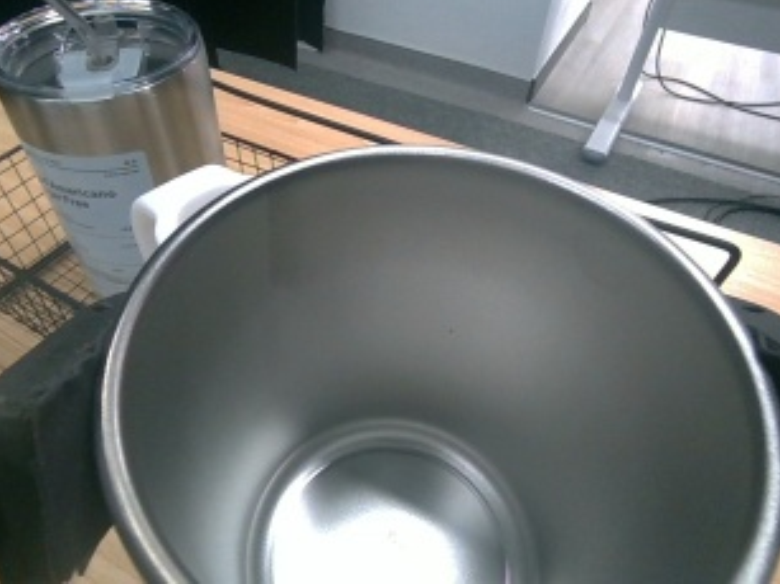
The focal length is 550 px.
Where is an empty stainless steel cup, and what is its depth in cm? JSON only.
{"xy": [440, 290], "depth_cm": 10.2}
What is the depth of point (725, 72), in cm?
197.7
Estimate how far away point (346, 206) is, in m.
0.09
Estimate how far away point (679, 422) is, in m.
0.08
